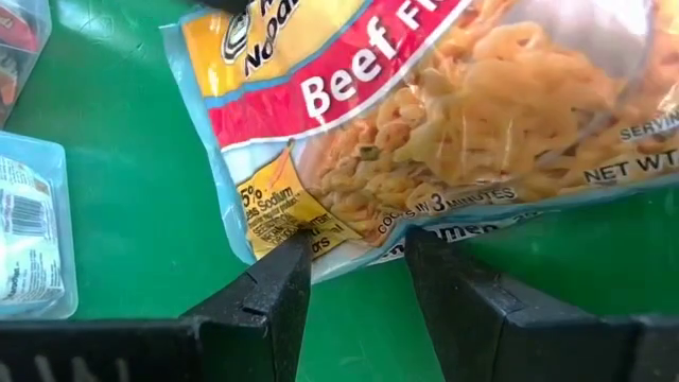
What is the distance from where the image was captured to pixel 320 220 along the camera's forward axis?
0.347ft

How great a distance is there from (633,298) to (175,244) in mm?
166

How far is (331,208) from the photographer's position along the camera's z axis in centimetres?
10.3

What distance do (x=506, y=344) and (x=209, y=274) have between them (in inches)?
4.81

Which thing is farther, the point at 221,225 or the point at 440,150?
the point at 221,225

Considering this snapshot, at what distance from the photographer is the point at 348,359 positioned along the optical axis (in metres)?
0.112

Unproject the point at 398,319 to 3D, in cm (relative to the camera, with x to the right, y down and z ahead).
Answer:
(1.8, 3.8, 10.4)

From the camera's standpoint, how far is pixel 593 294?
79 millimetres

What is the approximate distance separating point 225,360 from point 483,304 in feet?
0.161

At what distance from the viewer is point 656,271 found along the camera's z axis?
7.3 centimetres

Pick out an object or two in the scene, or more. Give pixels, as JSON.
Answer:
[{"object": "clear tub", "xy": [31, 233]}, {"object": "noodle packet", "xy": [446, 126]}, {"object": "green table", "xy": [117, 191]}]

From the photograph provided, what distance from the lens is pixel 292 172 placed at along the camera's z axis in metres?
0.105

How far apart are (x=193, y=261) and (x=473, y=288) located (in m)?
0.125

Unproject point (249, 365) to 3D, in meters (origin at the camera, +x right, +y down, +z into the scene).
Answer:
(-0.013, 0.025, 0.050)

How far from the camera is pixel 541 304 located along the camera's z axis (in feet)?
0.206

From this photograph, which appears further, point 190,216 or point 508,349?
point 190,216

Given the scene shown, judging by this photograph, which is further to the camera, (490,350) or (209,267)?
(209,267)

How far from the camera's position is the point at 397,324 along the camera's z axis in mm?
104
